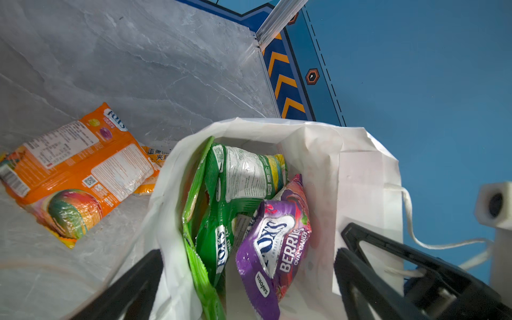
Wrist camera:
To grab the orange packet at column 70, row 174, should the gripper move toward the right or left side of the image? left
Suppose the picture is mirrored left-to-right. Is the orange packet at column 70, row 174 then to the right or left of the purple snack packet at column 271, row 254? right
